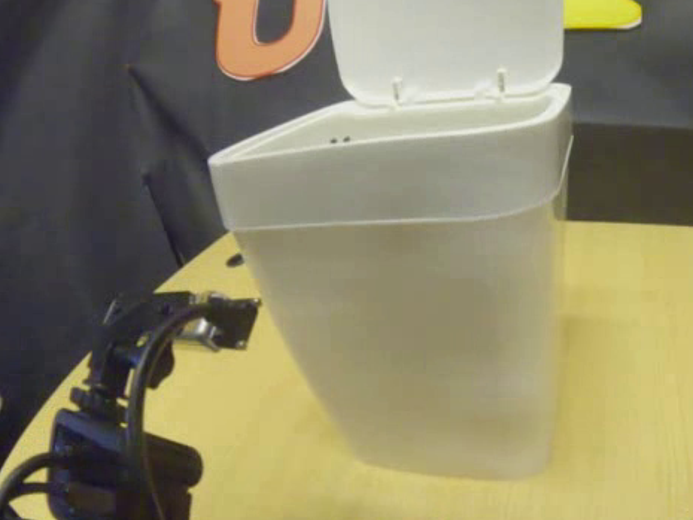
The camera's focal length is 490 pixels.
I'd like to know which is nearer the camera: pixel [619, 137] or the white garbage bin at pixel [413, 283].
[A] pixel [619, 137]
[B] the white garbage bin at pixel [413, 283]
B
